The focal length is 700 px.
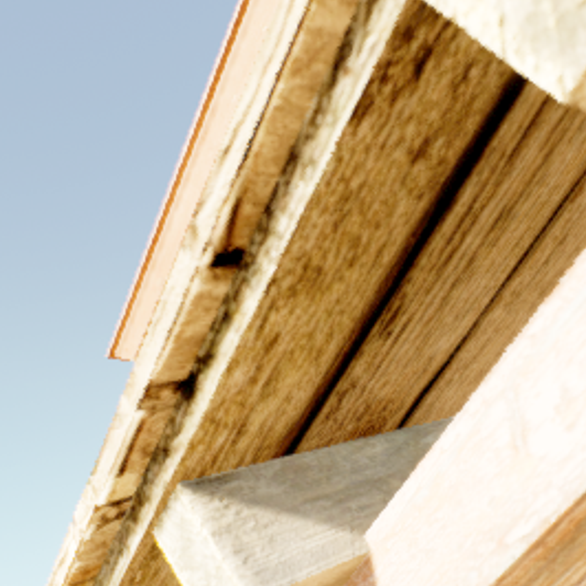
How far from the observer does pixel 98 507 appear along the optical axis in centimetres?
90

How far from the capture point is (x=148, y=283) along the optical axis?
255 inches

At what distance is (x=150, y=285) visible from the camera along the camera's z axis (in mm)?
6480

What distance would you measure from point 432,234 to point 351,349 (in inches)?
7.0

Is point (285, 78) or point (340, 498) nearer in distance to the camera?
point (285, 78)

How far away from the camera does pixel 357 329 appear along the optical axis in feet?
2.77

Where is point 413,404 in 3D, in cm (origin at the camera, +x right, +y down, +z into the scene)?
(19, 18, 109)

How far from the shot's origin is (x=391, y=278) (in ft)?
2.64

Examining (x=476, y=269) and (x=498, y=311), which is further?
(x=498, y=311)

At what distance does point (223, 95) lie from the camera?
5563 millimetres

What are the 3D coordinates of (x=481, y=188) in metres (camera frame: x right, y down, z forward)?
(0.21, -0.11, 0.78)

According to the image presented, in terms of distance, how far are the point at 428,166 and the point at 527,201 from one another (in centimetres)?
21

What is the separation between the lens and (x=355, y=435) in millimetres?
1049

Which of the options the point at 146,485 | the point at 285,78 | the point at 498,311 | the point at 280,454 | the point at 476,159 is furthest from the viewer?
the point at 498,311

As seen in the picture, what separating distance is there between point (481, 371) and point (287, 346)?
1.61 ft

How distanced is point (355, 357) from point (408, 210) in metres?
0.23

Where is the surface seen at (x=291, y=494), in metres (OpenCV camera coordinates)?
(0.00, 0.27, 0.92)

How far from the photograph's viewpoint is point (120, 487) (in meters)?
0.89

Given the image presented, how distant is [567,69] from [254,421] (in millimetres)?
566

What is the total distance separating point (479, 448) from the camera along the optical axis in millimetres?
747

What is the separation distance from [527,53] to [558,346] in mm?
330

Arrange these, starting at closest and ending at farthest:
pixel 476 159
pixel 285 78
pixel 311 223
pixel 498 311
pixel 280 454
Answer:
pixel 285 78 → pixel 311 223 → pixel 476 159 → pixel 280 454 → pixel 498 311

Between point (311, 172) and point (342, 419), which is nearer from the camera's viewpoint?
point (311, 172)
